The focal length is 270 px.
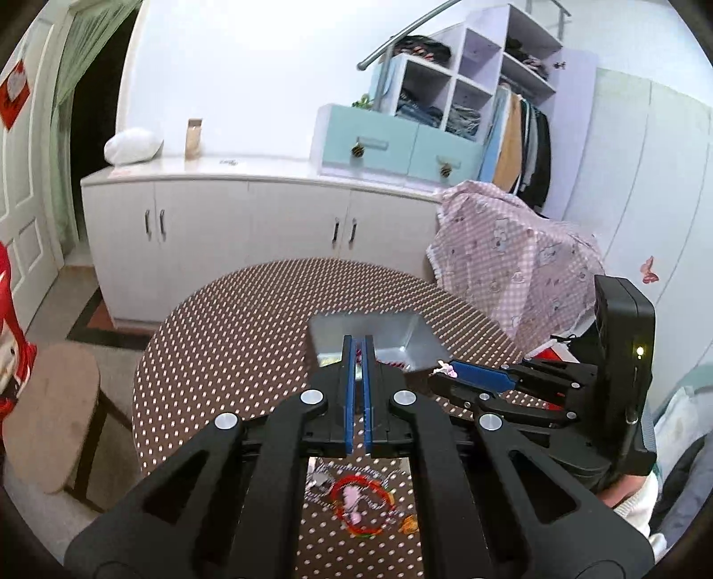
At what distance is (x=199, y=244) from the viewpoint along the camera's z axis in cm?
92.1

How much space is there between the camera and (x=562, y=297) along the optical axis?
0.909 metres

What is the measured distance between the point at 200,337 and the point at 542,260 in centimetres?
97.9

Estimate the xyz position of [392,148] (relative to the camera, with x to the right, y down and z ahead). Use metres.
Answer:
(0.142, -0.515, 1.030)

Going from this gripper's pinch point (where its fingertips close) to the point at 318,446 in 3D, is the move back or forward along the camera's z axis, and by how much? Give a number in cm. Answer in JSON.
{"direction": "back", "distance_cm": 6.8}

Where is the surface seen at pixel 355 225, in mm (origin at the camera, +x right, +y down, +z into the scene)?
(-8, -198, 1062)

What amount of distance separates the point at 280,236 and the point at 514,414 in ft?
3.225

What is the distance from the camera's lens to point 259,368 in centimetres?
29.4

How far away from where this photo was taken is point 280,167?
3.440 ft

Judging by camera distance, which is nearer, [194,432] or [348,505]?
[348,505]

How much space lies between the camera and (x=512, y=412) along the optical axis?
125mm

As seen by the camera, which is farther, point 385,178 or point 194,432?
point 385,178

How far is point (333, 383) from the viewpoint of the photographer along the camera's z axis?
0.282 ft

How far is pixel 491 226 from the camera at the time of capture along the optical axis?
3.049 ft

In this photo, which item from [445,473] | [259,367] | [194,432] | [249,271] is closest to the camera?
[445,473]

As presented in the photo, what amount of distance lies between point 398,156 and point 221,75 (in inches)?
37.91

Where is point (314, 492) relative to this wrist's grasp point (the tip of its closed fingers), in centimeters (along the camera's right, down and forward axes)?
(-3.8, 15.4, 5.2)

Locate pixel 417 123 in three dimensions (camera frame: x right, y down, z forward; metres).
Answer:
(0.245, -0.629, 0.991)

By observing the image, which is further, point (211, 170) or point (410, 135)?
point (410, 135)

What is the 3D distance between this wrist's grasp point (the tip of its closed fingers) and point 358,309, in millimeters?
304

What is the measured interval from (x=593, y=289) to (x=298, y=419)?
1.367 meters

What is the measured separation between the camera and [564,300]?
91.9cm

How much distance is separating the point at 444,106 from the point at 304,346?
1150 mm

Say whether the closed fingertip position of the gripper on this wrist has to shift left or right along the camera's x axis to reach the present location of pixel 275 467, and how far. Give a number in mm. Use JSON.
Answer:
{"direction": "left", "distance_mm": 18}

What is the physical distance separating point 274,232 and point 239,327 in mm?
701

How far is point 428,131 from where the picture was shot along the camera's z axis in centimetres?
102.0

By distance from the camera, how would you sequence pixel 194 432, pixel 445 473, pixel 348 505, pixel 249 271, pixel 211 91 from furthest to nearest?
pixel 211 91 > pixel 249 271 > pixel 194 432 > pixel 348 505 > pixel 445 473
